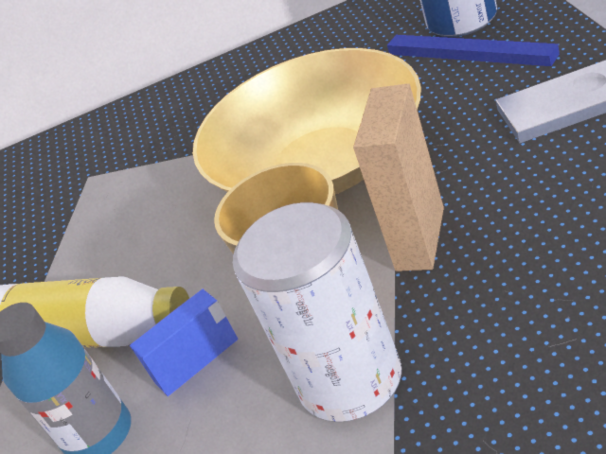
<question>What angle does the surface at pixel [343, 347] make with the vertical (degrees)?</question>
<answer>about 0°</answer>
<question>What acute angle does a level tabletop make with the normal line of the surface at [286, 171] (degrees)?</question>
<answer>about 8°</answer>
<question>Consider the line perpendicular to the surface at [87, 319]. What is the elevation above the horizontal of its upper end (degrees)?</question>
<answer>about 37°</answer>
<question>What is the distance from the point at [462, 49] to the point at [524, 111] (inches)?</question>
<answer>about 4.6 inches</answer>
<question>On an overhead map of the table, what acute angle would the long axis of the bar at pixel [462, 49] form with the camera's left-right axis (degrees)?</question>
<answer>about 34°</answer>
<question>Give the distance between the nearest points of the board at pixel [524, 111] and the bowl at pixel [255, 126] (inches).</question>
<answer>about 2.6 inches</answer>
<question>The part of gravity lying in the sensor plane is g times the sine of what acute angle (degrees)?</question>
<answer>about 51°</answer>
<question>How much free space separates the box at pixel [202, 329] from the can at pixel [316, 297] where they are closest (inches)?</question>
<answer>about 2.4 inches</answer>
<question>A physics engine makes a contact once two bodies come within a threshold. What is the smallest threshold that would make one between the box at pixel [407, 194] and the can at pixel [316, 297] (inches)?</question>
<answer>about 2.4 inches</answer>
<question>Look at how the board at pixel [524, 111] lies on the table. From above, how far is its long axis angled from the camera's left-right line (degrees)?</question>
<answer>about 9°</answer>
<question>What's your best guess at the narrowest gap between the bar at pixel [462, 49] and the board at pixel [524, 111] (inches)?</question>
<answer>about 1.3 inches</answer>
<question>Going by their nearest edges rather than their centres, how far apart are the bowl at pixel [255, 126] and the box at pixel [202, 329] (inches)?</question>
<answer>about 3.4 inches</answer>
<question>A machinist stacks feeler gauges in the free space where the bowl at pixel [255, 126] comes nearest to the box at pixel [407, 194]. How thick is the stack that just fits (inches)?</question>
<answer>about 0.6 inches</answer>
